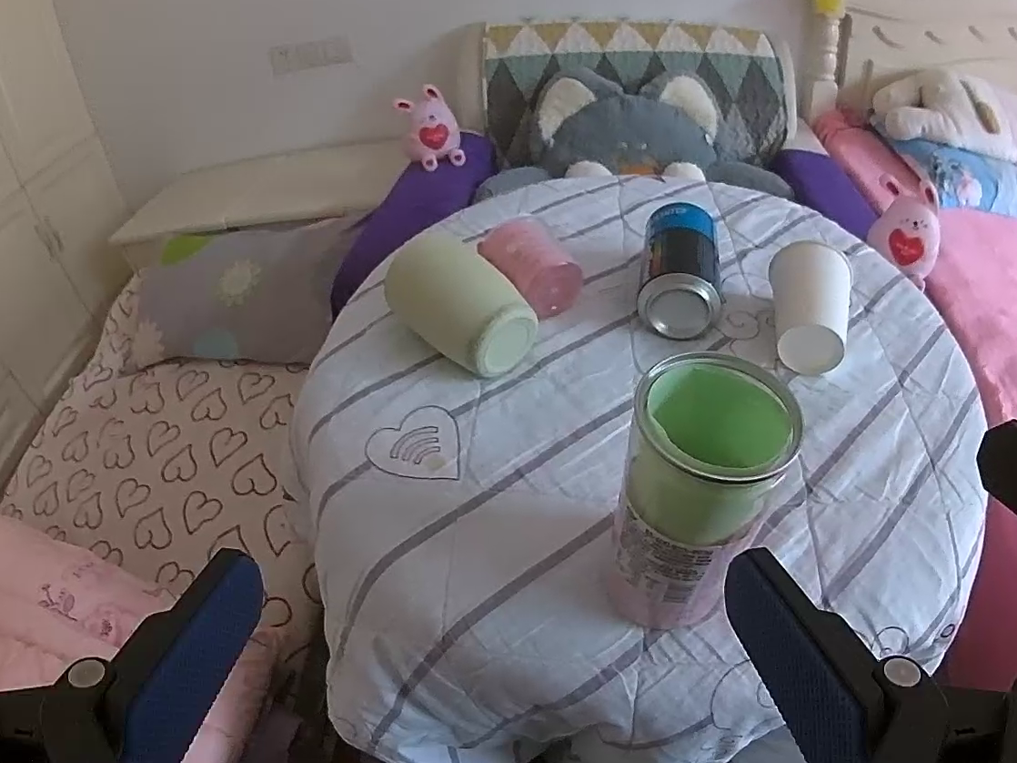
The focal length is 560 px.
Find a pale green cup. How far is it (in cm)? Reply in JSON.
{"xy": [458, 308], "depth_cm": 38.2}
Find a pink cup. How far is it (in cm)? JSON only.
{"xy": [535, 267], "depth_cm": 41.9}
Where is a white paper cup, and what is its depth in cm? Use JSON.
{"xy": [810, 319], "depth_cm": 34.2}
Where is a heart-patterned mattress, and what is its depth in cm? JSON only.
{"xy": [157, 449], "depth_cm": 99.0}
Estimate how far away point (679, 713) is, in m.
0.245
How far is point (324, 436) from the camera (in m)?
0.388
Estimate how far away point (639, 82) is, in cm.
100.8
